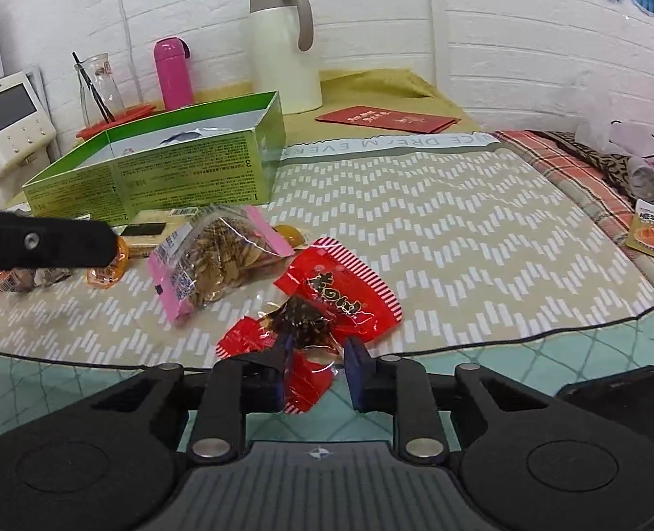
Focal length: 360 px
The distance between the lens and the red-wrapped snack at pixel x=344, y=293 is 16.7 centimeters.
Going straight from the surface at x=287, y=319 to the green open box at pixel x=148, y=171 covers 22.8 centimeters.
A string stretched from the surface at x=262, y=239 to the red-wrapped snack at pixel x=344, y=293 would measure 7.8 centimeters.
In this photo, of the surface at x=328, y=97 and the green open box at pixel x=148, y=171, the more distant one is the surface at x=328, y=97.
